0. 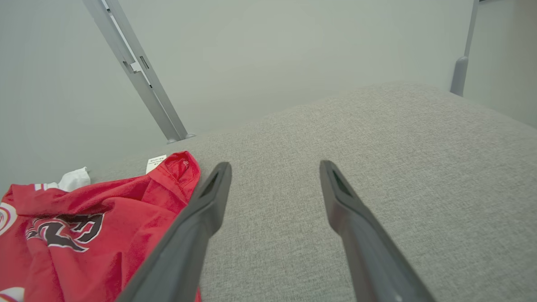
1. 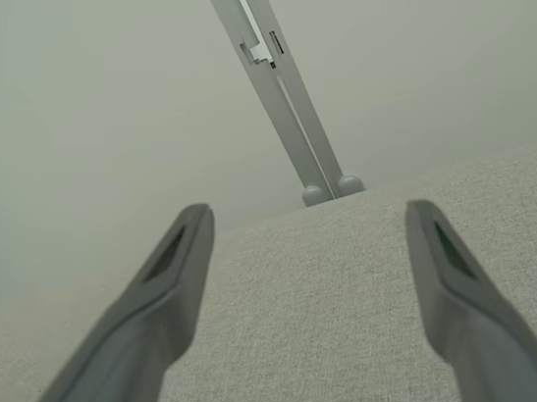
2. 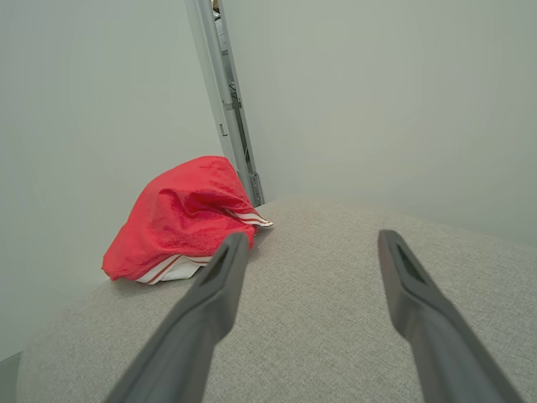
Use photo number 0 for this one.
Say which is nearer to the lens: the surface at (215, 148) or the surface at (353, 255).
The surface at (353, 255).
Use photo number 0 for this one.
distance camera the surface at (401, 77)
72.1 centimetres.
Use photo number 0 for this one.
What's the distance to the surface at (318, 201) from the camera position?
21.6 centimetres.
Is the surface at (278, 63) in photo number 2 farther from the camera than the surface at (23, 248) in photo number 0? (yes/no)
Yes.
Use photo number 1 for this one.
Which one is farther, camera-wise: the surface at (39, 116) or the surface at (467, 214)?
The surface at (39, 116).
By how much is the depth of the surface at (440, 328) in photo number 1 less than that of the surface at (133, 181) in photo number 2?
78.8 centimetres.
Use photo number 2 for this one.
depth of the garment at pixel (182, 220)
42.0 centimetres.
